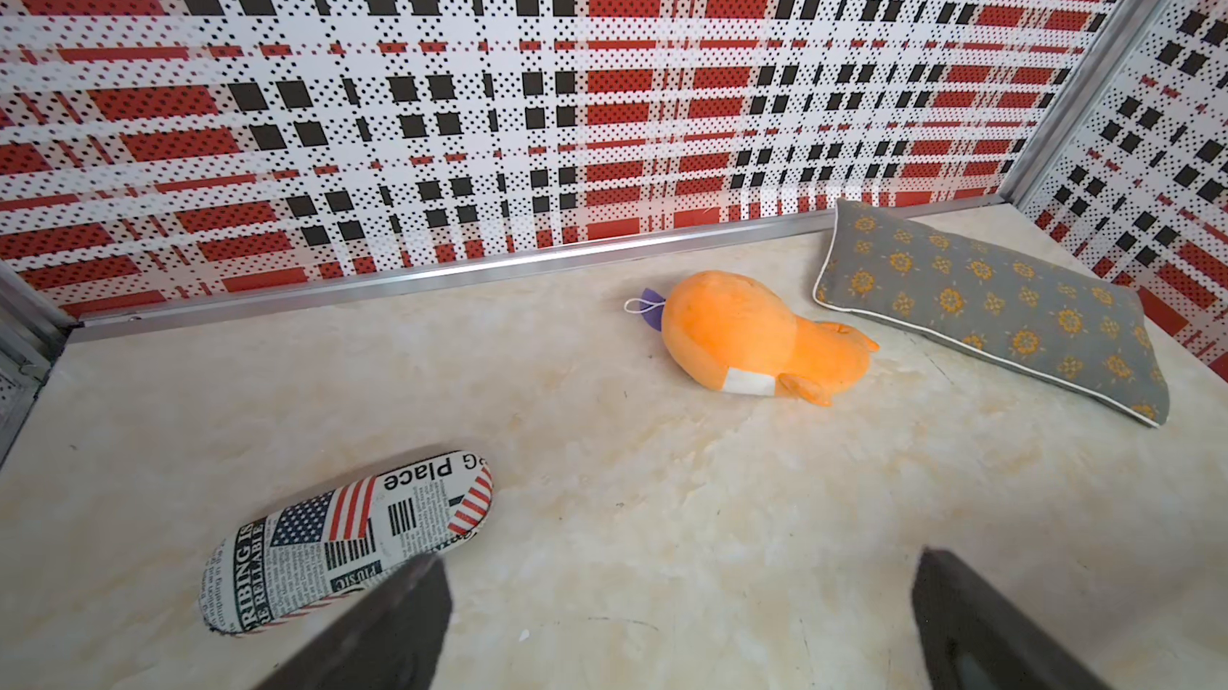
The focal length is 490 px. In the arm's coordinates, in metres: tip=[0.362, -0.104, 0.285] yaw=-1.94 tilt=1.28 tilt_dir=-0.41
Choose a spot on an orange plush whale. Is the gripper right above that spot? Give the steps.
Orange plush whale: at (736, 337)
Where the gripper would land: below the picture
Offset right in the picture ≈ 0.072 m
Offset up in the picture ≈ 0.238 m
Picture right, in the arm's axes = (cos(yaw), sin(yaw)) = (cos(-1.94), sin(-1.94)) = (-0.361, -0.933)
Picture up, in the arm's axes = (-sin(yaw), cos(yaw)) = (0.933, -0.361)
Move = offset right · picture right + offset up · picture up = 0.072 · (-0.361, -0.933) + 0.238 · (0.933, -0.361) = (0.196, -0.153) m
New position = tip + move = (0.362, -0.104) + (0.196, -0.153) = (0.558, -0.257) m
Distance to move = √(0.196² + (-0.153)²) = 0.249 m
Lined up (within 0.02 m)? 0.249 ≥ 0.02, so no
